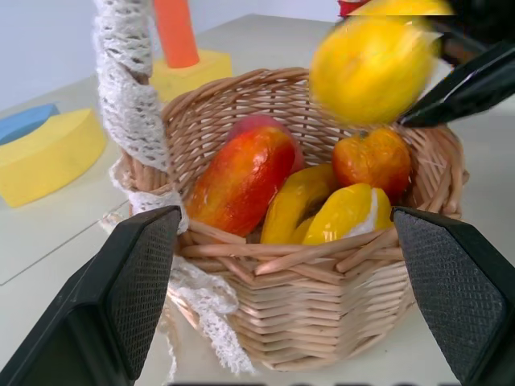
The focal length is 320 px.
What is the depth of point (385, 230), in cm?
12.6
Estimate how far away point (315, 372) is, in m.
0.180
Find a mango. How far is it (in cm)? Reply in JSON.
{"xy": [242, 179], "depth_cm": 20.8}
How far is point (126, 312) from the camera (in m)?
0.066
